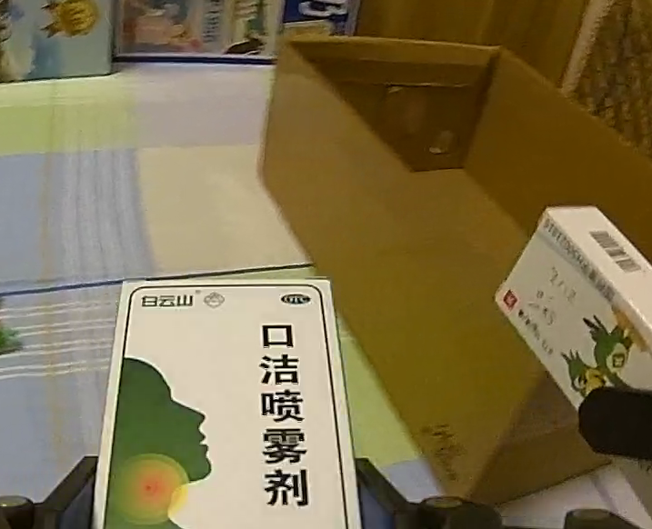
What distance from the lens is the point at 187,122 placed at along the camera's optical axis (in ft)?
2.079

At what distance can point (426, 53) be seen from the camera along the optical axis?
1.808 feet

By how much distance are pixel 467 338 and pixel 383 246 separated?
88 millimetres

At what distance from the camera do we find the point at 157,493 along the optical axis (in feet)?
0.418

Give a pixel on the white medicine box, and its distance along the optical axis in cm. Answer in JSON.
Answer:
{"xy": [611, 323], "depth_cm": 18.3}

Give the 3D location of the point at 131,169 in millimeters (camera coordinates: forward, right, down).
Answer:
(551, -162, -81)

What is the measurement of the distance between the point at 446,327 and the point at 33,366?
0.769ft

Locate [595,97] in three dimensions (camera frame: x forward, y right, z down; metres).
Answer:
(0.966, 0.417, -0.256)

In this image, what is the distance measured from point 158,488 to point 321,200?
34.2 cm

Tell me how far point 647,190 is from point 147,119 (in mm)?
444

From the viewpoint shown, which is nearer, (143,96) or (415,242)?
(415,242)

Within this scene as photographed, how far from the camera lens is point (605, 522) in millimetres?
93

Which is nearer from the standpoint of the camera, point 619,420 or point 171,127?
point 619,420

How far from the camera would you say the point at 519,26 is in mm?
1011

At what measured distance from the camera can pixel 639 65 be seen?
0.887 metres

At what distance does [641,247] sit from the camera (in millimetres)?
463

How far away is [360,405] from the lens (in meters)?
0.397

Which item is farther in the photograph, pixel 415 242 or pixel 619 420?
pixel 415 242
